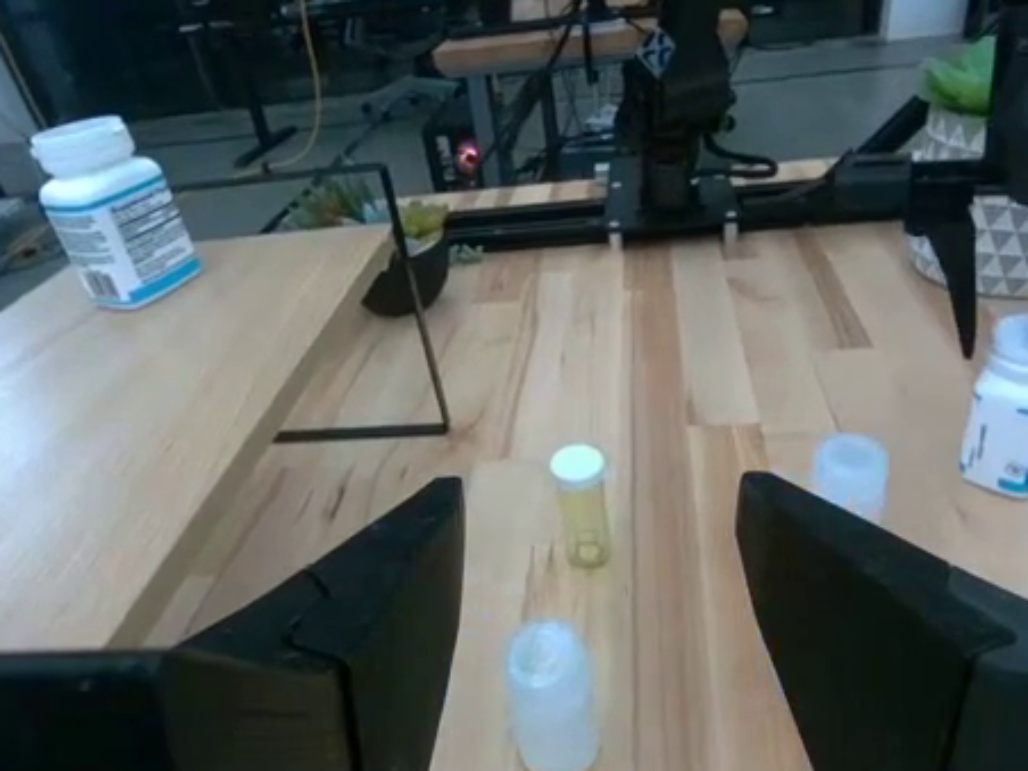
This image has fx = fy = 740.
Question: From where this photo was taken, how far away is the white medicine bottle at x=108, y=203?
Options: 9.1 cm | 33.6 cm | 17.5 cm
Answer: 33.6 cm

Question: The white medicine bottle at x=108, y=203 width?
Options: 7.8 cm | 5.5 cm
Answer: 5.5 cm

